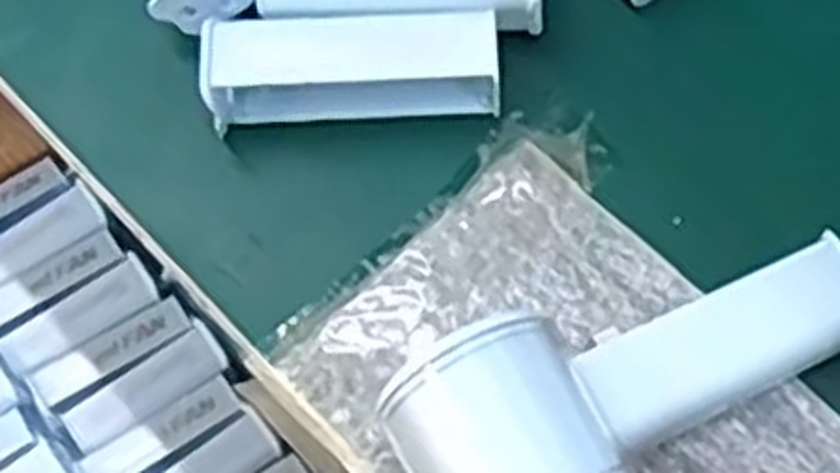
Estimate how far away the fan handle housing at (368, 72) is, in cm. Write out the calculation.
Edge pixels: (198, 78), (499, 64)
Real size ≈ 10.6 cm
Apparent size = sqrt((499 - 198)^2 + (78 - 64)^2) = 301 px
Focal length ≈ 1200 px
Distance from the camera = focal length * real size / apparent size = 1200 * 10.6 / 301 = 42.3 cm
